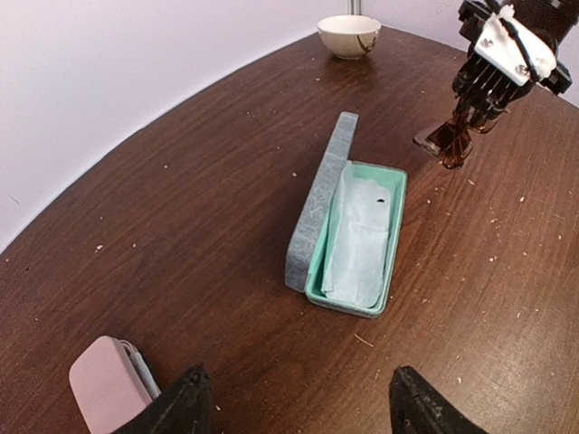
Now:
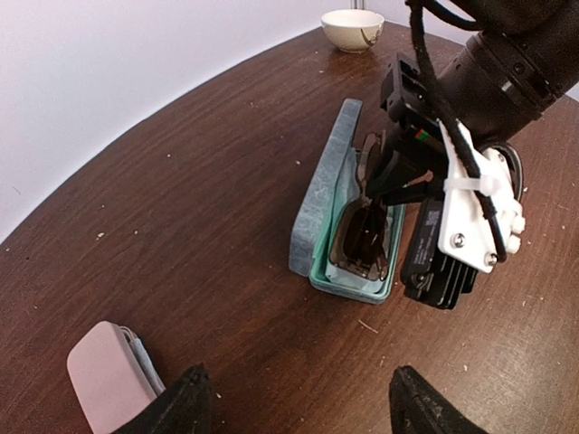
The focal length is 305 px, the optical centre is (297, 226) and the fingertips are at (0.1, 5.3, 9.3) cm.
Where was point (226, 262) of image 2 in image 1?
[224, 276]
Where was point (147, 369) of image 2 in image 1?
[148, 382]
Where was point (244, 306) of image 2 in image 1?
[242, 320]
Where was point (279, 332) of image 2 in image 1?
[276, 346]
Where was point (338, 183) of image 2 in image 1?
[333, 200]
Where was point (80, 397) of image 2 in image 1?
[82, 408]
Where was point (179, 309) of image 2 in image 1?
[178, 323]
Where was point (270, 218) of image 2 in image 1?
[266, 232]
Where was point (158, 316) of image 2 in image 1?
[157, 329]
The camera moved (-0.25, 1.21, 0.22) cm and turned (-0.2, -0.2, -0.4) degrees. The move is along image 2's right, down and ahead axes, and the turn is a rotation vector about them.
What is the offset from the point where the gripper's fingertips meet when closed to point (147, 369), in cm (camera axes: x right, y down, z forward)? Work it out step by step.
In image 1: (148, 382)
Lens distortion: too large to triangulate
Depth by eye ≈ 20.3 cm
Right of the camera ≈ -11.8 cm
Down from the camera ≈ 11.3 cm
Offset = (right, down, depth) − fingertips = (-11.8, 11.3, 20.3) − (0.1, 5.3, 9.3) = (-11.9, 6.0, 11.0) cm
Would the fingertips close on that exact spot? no
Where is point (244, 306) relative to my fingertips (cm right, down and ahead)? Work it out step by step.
In image 1: (242, 320)
Lens distortion: too large to triangulate
Depth by eye ≈ 25.1 cm
Right of the camera ≈ -4.5 cm
Down from the camera ≈ 6.8 cm
Offset = (right, down, depth) − fingertips = (-4.5, 6.8, 25.1) − (0.1, 5.3, 9.3) = (-4.6, 1.5, 15.8) cm
Would the fingertips close on that exact spot? no
